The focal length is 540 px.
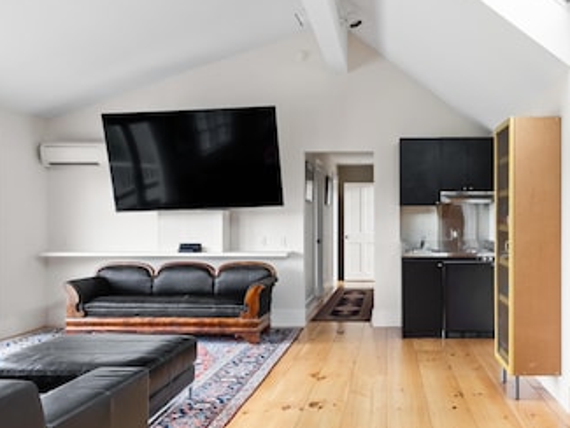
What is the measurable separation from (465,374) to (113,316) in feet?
11.3

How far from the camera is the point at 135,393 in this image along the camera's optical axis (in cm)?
231

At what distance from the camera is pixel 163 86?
6687 mm

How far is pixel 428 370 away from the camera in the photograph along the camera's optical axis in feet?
13.8

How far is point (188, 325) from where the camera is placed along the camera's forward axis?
5.58m

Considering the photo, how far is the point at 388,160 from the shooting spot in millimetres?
6120

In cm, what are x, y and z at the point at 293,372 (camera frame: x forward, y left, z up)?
(435, -9, -125)

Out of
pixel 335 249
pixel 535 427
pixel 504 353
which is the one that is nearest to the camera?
pixel 535 427

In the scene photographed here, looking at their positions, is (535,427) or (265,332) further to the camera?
(265,332)

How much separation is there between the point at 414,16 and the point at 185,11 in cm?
206

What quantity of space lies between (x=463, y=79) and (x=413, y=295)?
86.7 inches

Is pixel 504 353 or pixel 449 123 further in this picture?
pixel 449 123

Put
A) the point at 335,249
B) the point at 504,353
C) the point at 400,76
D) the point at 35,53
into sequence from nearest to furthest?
the point at 504,353
the point at 35,53
the point at 400,76
the point at 335,249

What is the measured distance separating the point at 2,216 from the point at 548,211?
530 centimetres

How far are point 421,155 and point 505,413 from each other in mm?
3139

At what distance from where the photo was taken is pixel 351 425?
3155 mm

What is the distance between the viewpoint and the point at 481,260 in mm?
5253

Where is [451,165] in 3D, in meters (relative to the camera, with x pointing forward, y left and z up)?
(5.66, -1.81, 0.52)

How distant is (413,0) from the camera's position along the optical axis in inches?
155

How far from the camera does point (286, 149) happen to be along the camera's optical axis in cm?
640

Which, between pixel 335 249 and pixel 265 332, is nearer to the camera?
pixel 265 332

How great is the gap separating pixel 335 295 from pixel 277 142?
11.1ft

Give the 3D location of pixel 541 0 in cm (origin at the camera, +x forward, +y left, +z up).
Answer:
(314, -158, 132)
